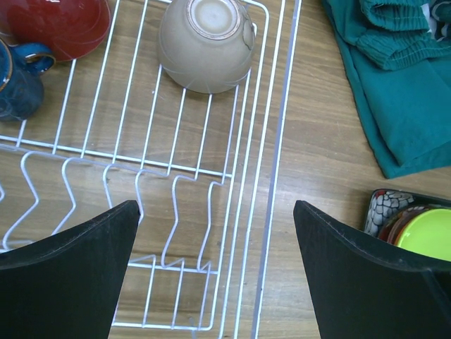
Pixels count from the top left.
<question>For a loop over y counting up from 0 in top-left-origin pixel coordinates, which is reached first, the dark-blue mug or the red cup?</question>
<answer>The red cup.</answer>
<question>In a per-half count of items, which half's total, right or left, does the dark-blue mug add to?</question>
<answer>Left.</answer>
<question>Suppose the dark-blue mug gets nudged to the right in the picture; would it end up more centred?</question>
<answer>Yes.</answer>
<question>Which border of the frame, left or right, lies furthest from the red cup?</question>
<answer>Right.</answer>
